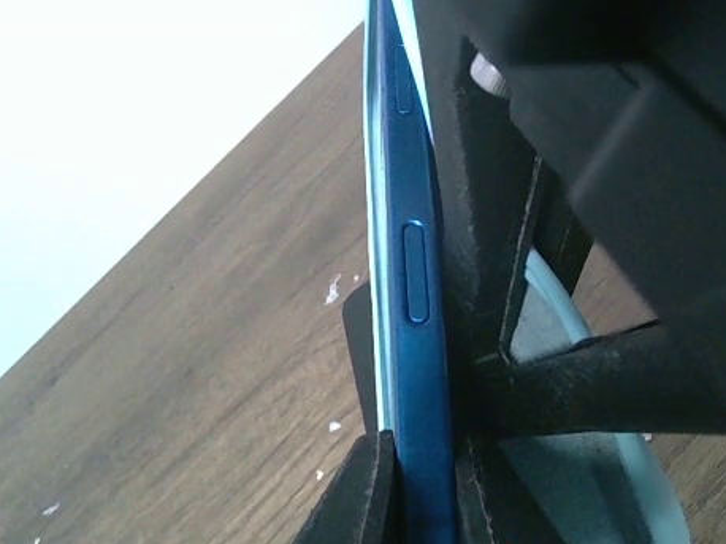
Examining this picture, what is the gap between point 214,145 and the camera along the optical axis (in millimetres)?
595

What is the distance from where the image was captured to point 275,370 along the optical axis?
1.159 feet

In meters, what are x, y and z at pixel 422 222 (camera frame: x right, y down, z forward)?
(0.010, -0.008, 0.099)

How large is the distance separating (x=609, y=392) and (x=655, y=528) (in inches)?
1.09

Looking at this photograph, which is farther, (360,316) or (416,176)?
(360,316)

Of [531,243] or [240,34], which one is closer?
[531,243]

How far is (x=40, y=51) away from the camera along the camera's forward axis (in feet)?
1.67

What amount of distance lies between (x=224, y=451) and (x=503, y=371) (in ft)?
0.91

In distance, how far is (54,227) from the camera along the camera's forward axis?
0.58m

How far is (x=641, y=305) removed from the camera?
230 mm

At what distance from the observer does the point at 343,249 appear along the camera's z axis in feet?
1.25

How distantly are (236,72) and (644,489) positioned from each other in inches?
21.88

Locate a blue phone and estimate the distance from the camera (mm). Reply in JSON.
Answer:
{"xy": [414, 272], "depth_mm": 95}

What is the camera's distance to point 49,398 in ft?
1.71

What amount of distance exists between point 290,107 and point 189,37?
0.338ft

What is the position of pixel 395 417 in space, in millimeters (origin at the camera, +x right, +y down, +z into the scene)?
(5, 20, 88)

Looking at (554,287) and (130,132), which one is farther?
(130,132)

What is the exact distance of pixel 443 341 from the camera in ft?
0.30
